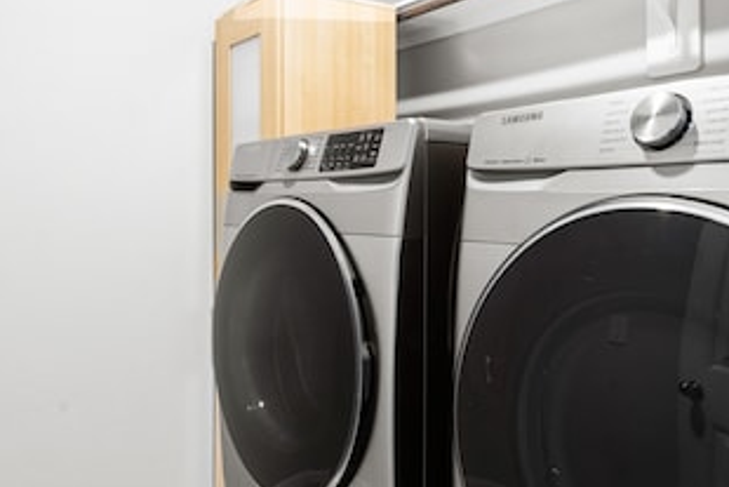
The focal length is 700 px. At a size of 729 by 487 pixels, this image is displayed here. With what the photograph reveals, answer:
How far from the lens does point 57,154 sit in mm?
1959

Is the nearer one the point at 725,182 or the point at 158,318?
the point at 725,182

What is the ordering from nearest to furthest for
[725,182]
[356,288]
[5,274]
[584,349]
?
[725,182]
[584,349]
[356,288]
[5,274]

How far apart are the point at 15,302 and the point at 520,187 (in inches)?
60.5

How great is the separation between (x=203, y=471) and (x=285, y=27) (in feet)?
4.50

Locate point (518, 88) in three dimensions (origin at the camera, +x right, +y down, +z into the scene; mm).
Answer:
(471, -475, 2084)

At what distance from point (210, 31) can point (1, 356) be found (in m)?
1.11

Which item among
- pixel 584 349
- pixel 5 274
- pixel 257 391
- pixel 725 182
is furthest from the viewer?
pixel 5 274

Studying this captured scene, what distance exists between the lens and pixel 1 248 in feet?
6.21

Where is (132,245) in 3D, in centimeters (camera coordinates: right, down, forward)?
(-68, 0, 209)

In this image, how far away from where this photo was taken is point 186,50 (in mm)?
2152

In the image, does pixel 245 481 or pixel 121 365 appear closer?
pixel 245 481

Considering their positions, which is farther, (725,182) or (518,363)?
(518,363)

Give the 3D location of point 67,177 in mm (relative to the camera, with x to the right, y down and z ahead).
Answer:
(-827, -188, 1975)

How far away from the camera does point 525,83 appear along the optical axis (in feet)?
6.76

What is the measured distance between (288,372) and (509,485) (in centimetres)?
52

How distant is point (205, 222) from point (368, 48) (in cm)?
74

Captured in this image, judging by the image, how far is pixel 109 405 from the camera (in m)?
2.06

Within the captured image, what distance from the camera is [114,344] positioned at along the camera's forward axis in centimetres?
206

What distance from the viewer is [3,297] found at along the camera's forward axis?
6.24 feet

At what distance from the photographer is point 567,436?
859 millimetres

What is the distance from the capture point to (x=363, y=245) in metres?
1.12

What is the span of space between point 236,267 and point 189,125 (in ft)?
2.75
